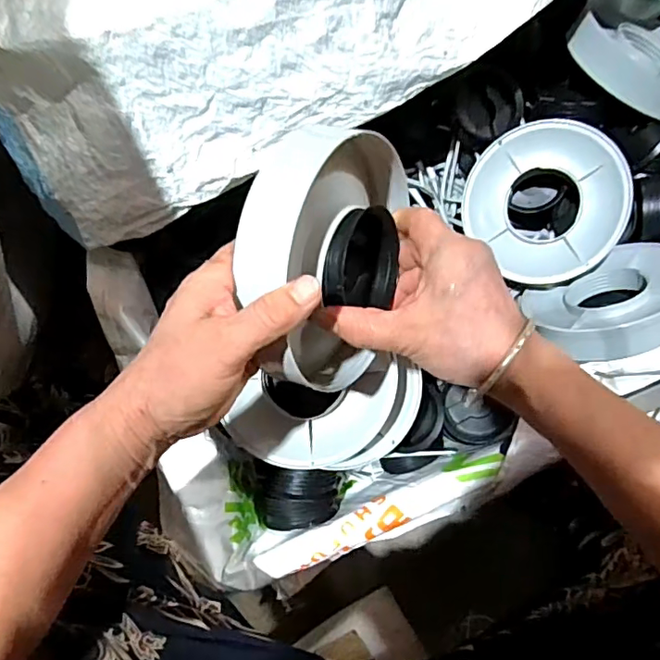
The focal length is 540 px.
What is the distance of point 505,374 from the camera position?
11.09 inches

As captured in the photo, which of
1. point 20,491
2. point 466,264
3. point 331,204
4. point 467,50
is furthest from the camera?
point 467,50

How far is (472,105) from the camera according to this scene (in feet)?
1.945

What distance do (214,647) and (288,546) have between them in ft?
0.455

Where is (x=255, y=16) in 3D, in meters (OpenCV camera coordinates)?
(-0.050, -0.213, 0.397)

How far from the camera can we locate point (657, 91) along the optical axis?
54.9 cm

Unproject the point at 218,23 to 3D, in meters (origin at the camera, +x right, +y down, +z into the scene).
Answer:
(-0.075, -0.207, 0.396)

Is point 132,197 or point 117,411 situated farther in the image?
point 132,197

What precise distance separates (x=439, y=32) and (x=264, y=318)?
1.084 feet

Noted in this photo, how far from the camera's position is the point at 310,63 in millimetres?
425

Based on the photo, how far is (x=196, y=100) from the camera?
42.0 cm

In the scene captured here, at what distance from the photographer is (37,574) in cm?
24.8

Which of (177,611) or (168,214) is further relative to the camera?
(168,214)

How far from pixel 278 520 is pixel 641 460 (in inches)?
13.61

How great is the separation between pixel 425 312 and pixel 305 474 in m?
0.270

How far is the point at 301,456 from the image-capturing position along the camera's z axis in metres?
0.450

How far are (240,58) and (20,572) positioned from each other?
354mm

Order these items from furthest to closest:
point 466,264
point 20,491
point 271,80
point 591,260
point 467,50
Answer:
point 591,260 > point 467,50 > point 271,80 > point 466,264 > point 20,491

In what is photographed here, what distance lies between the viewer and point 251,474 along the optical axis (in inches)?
21.26

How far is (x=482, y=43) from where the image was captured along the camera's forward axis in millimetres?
470

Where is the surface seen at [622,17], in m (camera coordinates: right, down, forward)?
(0.308, -0.324, 0.588)

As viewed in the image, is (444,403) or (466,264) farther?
(444,403)

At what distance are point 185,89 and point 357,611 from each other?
49.3 centimetres
